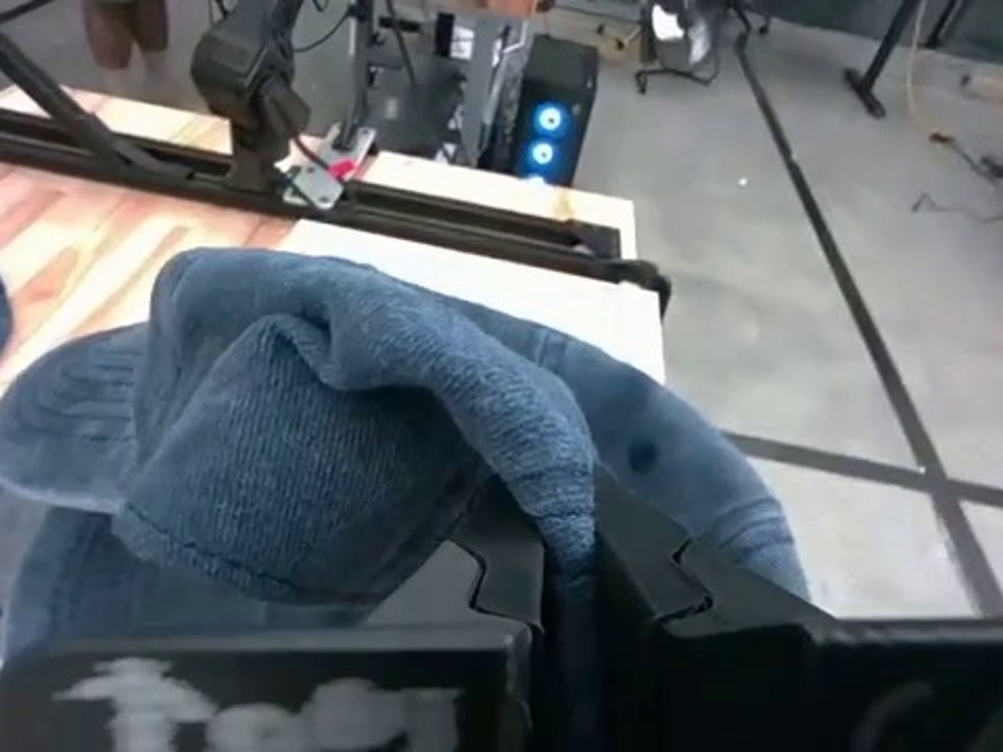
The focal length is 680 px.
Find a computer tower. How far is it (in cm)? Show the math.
Pixel: (558, 82)
Opposite edges: (518, 103), (588, 118)
Size in the image = √((588 - 518)² + (118 - 103)²) = 72 px
Real size ≈ 23.1 cm
Distance from the camera = focal length · real size / size in the image = 680 · 23.1 / 72 = 218.2 cm
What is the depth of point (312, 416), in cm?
10.6
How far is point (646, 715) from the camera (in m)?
0.06
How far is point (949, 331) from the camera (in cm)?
241.5
